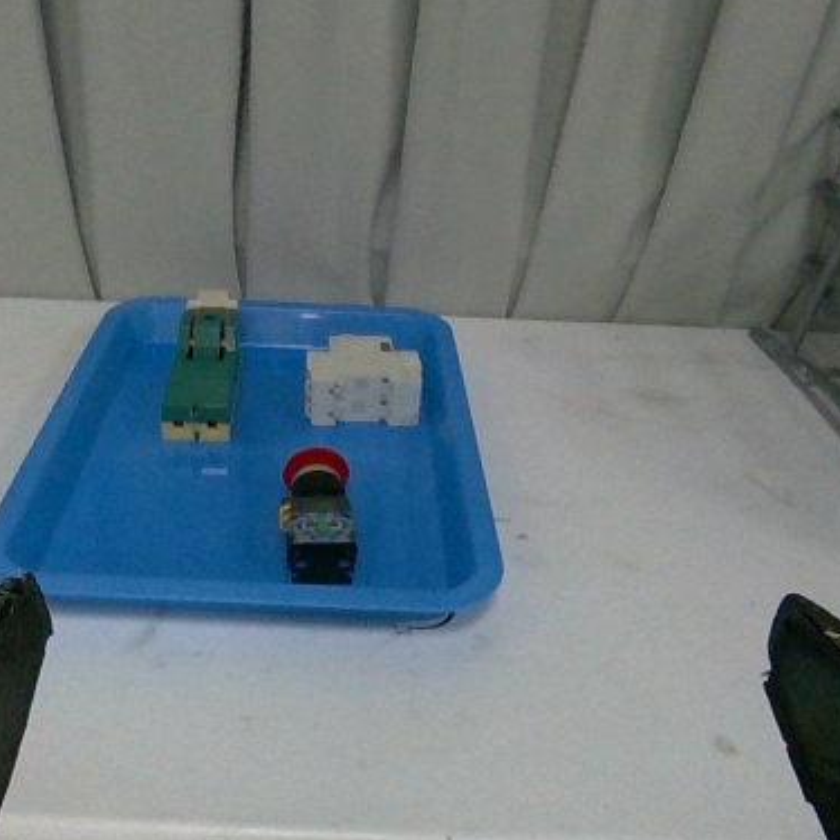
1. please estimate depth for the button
approximately 472 mm
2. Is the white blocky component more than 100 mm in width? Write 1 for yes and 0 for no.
0
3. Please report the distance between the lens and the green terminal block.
approximately 606 mm
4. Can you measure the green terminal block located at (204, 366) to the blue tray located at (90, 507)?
approximately 132 mm
